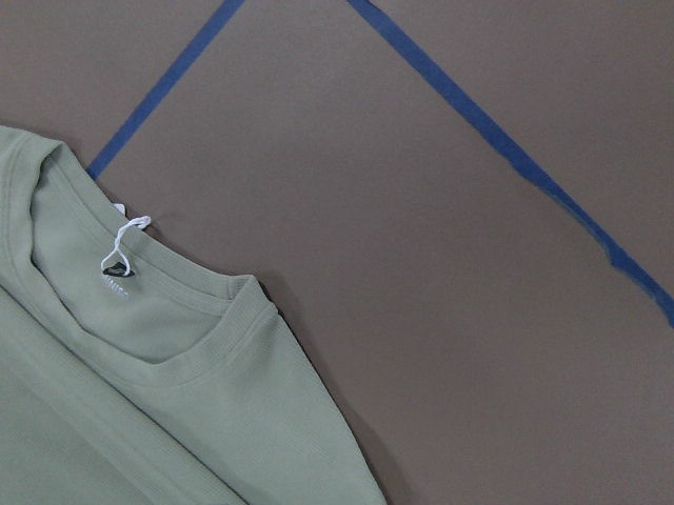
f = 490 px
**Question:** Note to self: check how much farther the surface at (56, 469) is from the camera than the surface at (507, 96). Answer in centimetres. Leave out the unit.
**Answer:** 7.6

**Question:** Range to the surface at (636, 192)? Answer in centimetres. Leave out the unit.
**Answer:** 24.5

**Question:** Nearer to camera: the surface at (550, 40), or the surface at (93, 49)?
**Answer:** surface at (550, 40)

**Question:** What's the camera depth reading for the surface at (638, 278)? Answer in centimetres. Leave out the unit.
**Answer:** 24.6

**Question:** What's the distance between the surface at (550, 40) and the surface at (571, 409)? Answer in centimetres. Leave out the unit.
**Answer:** 19.4

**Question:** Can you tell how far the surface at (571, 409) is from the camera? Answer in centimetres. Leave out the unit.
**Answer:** 25.8

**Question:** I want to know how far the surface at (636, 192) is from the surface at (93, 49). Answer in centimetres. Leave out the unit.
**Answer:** 33.3

